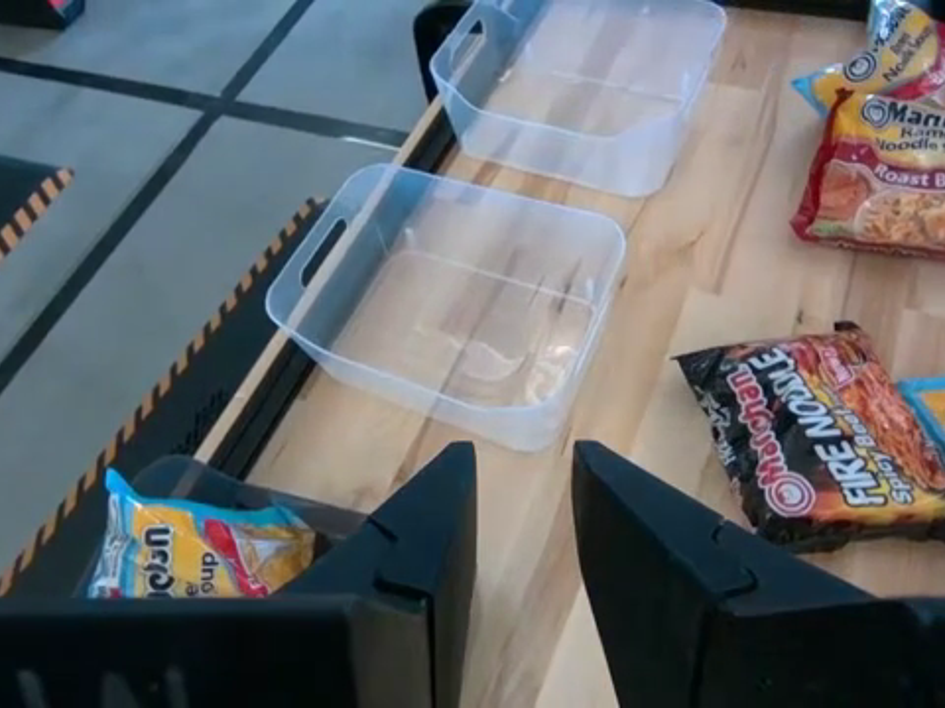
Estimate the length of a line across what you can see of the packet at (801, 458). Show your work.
Real span ~ 10.5 cm
Edges: (734, 489), (909, 409)
Apparent span = sqrt((909 - 734)**2 + (489 - 409)**2) = 192 px
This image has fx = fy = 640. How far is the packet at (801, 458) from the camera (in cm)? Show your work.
Distance from the camera = focal length * real span / apparent span = 640 * 10.5 / 192 = 35.0 cm
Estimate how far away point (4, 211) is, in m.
1.924
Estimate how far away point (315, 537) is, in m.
0.367
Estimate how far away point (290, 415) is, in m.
0.452
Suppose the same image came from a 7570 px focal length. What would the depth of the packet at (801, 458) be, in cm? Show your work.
Distance from the camera = focal length * real span / apparent span = 7570 * 10.5 / 192 = 414.0 cm
